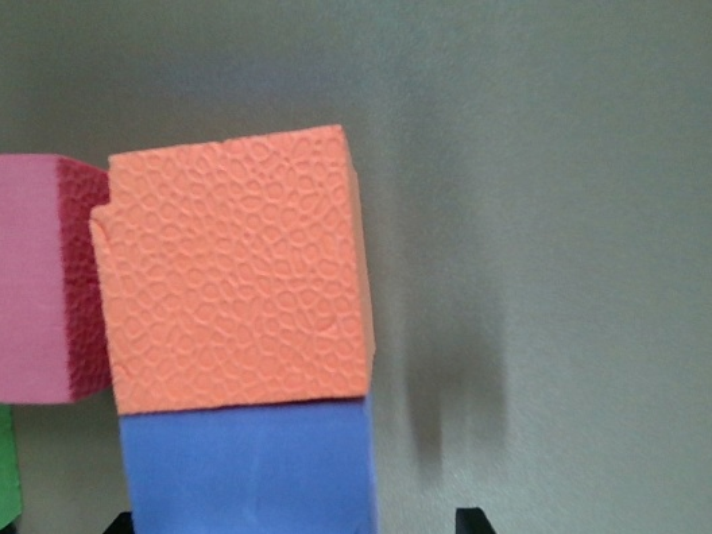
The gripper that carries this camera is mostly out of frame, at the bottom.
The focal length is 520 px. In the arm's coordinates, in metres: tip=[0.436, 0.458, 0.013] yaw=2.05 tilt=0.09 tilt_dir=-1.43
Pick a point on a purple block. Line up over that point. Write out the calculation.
Purple block: pixel (250, 519)
Going straight down, the gripper lands at: (303, 515)
Offset right in the picture ≈ -0.006 m
Offset up in the picture ≈ 0.019 m
Picture right, in the arm's axes = (cos(yaw), sin(yaw)) = (cos(2.05), sin(2.05)) = (-0.461, 0.887)
Picture up, in the arm's axes = (-sin(yaw), cos(yaw)) = (-0.887, -0.461)
Move = offset right × picture right + offset up × picture up = -0.006 × (-0.461, 0.887) + 0.019 × (-0.887, -0.461) = (-0.014, -0.014) m
Goal = tip + move = (0.436, 0.458) + (-0.014, -0.014) = (0.422, 0.444) m
Length of the move = √((-0.014)² + (-0.014)²) = 0.01980 m
Lined up to begin with (within 0.02 m)? 0.01980 < 0.02, so yes
